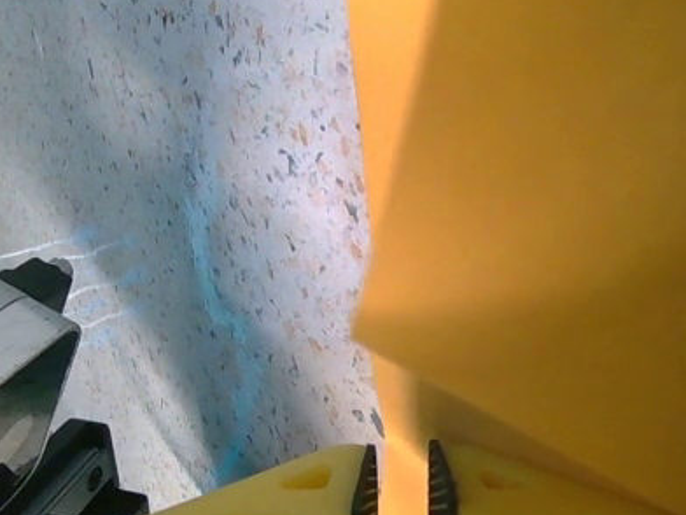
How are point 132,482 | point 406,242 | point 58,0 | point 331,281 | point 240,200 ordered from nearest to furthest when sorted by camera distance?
point 406,242 → point 331,281 → point 240,200 → point 58,0 → point 132,482

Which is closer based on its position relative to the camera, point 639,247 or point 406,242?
point 639,247

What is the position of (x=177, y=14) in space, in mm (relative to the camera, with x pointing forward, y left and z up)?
(136, 33, 48)

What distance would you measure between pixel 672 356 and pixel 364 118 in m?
0.047

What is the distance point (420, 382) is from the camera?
0.095 metres

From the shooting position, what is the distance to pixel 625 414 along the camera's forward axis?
0.222 ft

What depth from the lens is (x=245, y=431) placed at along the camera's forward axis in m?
0.171

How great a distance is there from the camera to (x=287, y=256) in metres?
0.125

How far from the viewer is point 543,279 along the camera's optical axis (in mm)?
71

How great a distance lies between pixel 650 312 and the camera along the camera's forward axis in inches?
2.46

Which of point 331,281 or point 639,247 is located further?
point 331,281

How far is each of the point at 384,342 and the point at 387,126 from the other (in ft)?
0.103

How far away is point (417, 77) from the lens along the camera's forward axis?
7.8cm

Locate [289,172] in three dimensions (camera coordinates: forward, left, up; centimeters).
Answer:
(11.6, 0.9, 1.4)

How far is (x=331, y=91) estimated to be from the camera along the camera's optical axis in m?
0.099

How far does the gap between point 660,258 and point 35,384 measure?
10.0cm

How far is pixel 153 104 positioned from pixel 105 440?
87 millimetres

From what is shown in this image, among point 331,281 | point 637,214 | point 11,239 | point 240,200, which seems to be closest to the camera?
point 637,214

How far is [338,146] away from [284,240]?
2.9 cm

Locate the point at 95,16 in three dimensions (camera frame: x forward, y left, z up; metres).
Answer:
(0.179, 0.064, 0.063)

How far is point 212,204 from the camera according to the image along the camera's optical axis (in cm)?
14.8

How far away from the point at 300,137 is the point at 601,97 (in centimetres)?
5.9

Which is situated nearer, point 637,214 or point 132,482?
point 637,214
